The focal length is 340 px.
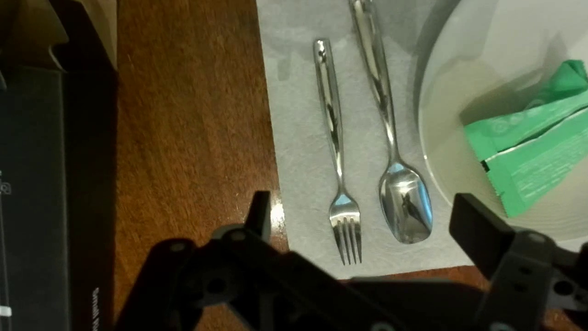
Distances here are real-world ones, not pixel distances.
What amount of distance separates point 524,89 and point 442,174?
0.090 m

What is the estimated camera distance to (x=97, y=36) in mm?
245

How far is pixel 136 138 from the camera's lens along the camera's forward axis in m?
0.273

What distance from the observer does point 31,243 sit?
22.4cm

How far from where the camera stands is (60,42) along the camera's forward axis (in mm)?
204

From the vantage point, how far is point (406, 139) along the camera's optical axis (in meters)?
0.268

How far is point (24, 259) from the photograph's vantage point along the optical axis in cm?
22.8

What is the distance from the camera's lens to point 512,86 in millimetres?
252

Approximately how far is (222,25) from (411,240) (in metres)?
0.223

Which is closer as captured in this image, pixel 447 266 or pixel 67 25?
pixel 67 25

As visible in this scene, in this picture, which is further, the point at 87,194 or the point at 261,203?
the point at 87,194

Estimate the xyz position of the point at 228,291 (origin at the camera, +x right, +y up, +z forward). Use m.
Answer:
(-0.023, -0.043, 0.116)

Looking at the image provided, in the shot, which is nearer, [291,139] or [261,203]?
[261,203]

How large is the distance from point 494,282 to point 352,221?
20.0 centimetres

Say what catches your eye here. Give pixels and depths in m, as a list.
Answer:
- silver fork (330, 101): 0.260 m
- pale placemat (298, 161): 0.276 m
- long black box (32, 192): 0.214 m
- green packet (542, 152): 0.240 m
- spoon (404, 202): 0.270 m
- white plate (443, 133): 0.250 m

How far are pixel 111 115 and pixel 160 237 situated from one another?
0.110 m

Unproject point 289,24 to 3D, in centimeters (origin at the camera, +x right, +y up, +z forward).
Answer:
(-0.4, 10.5, 25.0)

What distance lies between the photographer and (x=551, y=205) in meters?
0.269
